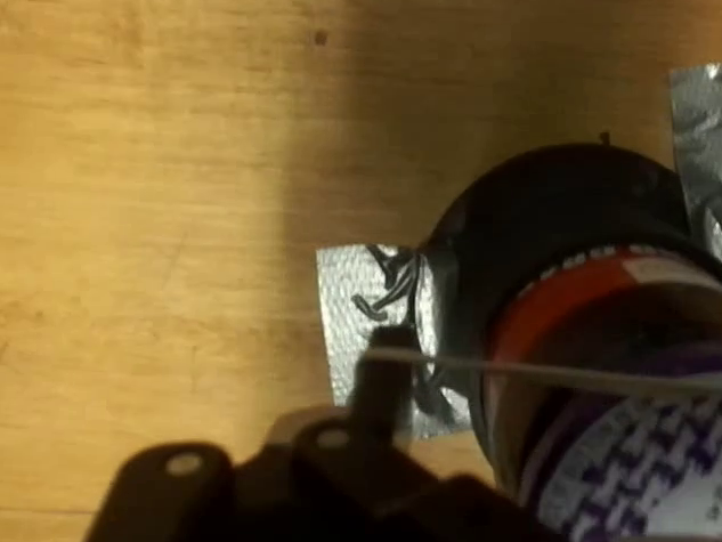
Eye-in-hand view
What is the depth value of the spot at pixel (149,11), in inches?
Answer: approx. 10.0 inches
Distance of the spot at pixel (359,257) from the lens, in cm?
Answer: approx. 27.2 centimeters
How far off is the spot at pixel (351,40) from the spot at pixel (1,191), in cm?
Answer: approx. 11.8 centimeters
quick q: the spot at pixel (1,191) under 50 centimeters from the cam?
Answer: yes
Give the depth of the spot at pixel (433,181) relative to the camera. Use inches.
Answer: approx. 10.4 inches
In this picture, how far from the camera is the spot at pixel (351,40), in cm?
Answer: approx. 25.2 centimeters
